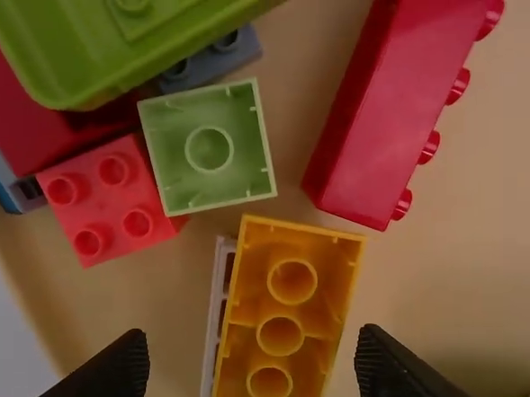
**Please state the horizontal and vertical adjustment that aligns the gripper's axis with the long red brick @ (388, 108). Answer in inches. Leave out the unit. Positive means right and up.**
(1.3, 2.3)

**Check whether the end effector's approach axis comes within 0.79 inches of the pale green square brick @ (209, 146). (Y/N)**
N

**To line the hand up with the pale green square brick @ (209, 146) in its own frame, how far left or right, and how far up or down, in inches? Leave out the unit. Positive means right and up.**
(-0.5, 1.9)

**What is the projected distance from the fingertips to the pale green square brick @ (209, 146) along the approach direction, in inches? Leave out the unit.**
1.1

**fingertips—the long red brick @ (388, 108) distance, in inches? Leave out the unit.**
2.8

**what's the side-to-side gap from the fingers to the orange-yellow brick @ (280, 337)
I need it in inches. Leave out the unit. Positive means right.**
0.3

